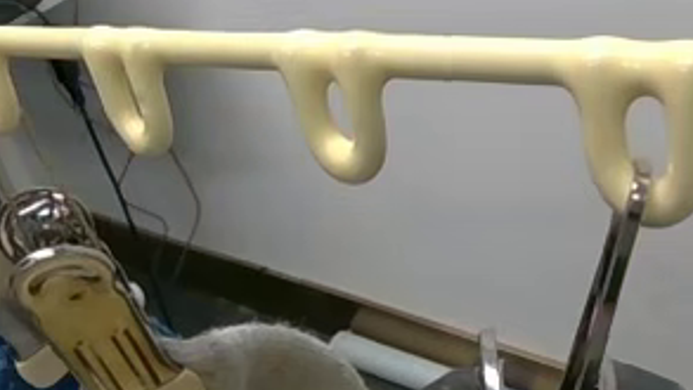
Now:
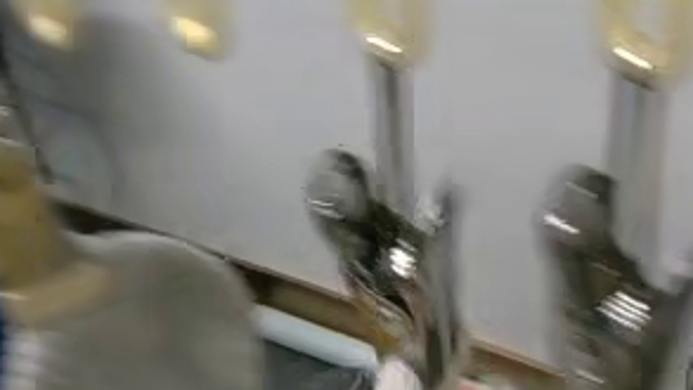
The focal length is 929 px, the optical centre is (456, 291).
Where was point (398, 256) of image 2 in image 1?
moved
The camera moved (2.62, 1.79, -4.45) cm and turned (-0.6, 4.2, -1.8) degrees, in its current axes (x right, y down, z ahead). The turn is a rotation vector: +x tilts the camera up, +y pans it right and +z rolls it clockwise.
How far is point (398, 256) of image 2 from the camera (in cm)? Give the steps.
Match in image 1: it moved, so can't triangulate
Estimated depth ≈ 27.1 cm
